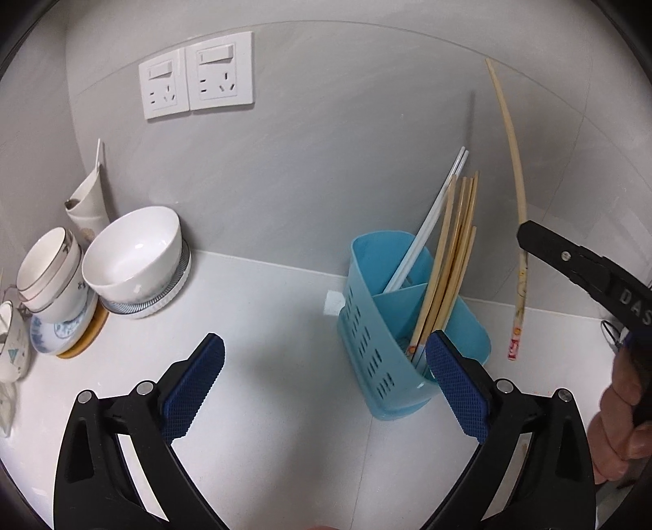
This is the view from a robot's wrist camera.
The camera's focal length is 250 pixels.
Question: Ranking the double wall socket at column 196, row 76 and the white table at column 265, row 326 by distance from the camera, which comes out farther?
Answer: white table

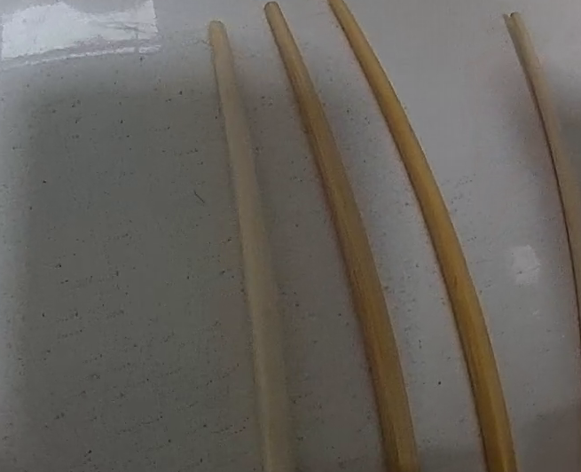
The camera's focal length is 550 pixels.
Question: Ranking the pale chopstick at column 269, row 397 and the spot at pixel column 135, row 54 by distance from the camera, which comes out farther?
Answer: spot at pixel column 135, row 54

